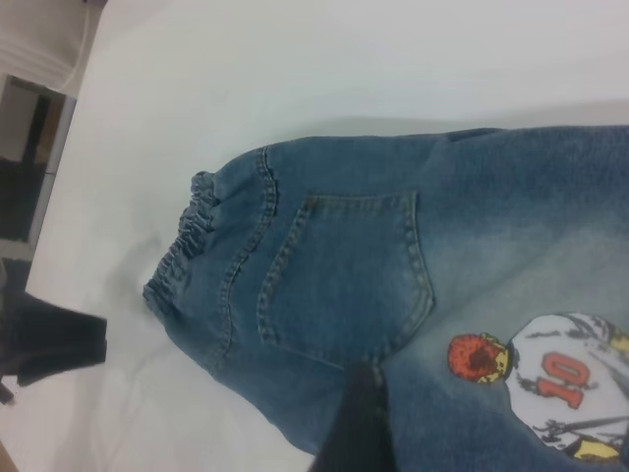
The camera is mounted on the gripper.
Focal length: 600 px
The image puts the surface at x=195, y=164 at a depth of 0.567m.
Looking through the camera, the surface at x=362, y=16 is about 0.452m away.
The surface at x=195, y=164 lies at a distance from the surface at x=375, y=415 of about 0.491m.
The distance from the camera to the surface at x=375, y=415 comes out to 0.102m.
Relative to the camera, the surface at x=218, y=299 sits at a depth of 0.422m.
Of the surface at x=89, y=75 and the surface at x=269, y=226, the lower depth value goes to the surface at x=269, y=226.
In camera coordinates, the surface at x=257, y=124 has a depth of 0.512m.
